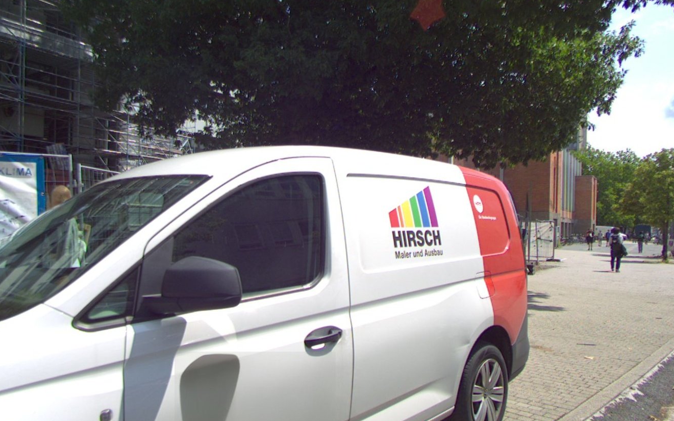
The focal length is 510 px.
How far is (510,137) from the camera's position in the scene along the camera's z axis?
16751 mm

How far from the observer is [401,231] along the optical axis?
274cm

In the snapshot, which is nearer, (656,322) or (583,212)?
(656,322)

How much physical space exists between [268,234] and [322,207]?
0.29 m

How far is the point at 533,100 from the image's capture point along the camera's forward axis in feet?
68.7

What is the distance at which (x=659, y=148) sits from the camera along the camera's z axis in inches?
1469

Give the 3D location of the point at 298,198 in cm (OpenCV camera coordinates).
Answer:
(-19, -5, 247)

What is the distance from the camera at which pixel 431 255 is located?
297 cm

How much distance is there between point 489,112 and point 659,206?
19183 millimetres

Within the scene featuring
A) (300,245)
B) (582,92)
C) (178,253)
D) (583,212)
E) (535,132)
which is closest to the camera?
(300,245)

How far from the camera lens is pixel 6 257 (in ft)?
8.29

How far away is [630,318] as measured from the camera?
8.34 metres

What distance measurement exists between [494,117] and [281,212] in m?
15.7

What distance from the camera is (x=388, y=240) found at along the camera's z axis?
2.71m

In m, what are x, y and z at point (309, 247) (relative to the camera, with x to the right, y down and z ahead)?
(-0.14, 0.17, 2.44)

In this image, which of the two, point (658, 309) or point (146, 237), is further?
point (658, 309)

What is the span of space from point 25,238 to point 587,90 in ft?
58.9

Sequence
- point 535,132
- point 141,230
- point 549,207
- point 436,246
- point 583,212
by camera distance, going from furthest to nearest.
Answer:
point 583,212 > point 549,207 > point 535,132 > point 436,246 > point 141,230

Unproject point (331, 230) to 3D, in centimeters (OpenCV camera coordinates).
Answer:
(-3, 9, 235)

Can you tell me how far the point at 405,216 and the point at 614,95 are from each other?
58.1 ft

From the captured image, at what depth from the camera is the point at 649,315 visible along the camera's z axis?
8.83 m

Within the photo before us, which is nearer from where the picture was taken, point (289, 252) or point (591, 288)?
point (289, 252)

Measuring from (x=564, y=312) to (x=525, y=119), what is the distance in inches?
438
